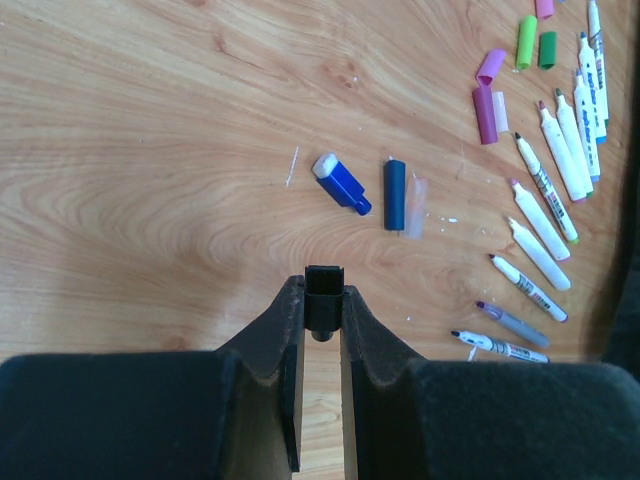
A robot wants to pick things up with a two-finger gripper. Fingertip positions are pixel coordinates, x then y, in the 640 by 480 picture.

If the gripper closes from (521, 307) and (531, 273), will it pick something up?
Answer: Yes

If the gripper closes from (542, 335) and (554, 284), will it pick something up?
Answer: No

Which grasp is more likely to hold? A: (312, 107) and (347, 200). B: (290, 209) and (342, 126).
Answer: B

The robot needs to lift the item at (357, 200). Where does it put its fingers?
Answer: [[322, 211], [354, 165]]

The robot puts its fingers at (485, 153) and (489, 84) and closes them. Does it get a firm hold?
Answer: No

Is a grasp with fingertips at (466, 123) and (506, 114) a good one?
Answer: Yes

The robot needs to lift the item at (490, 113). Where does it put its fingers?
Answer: [[464, 122], [507, 112]]

